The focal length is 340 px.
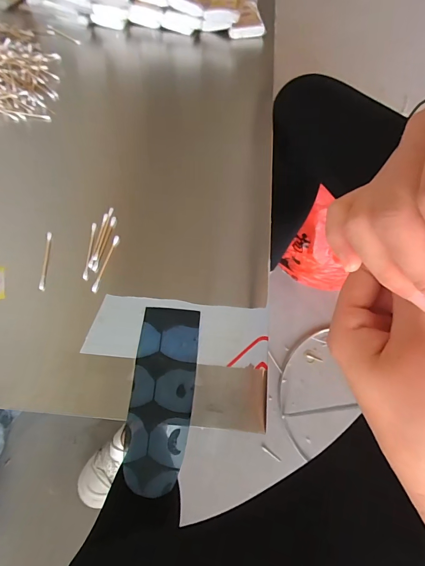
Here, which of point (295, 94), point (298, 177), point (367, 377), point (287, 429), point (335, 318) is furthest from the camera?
point (287, 429)

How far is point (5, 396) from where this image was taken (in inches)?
12.72

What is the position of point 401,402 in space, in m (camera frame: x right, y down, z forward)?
(0.090, 0.057, 0.160)

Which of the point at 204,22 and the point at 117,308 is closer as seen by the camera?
the point at 117,308

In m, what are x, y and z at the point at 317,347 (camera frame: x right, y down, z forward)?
(0.248, 0.152, 0.796)

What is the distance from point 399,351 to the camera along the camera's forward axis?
166 mm

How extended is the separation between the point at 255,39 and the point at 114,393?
0.57m

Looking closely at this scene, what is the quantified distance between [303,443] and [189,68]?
0.76m

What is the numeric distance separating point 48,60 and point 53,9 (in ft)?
0.32

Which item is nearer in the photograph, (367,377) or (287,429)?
(367,377)

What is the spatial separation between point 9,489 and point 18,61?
2.616 feet

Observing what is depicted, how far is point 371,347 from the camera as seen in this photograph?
0.18m

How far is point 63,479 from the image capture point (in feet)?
2.37

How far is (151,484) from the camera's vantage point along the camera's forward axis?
30.7cm

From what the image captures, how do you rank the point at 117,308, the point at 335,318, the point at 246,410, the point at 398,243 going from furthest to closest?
the point at 117,308 → the point at 246,410 → the point at 335,318 → the point at 398,243

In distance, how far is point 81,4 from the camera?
516mm

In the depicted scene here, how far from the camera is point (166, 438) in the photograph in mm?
323

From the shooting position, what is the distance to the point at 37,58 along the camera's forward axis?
1.616 feet

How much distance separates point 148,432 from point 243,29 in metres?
0.59

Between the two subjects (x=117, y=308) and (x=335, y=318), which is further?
(x=117, y=308)

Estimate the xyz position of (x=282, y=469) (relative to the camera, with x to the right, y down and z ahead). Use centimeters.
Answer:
(14.5, 39.0, 70.4)

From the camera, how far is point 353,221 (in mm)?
146

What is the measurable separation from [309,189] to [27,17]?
55.6cm
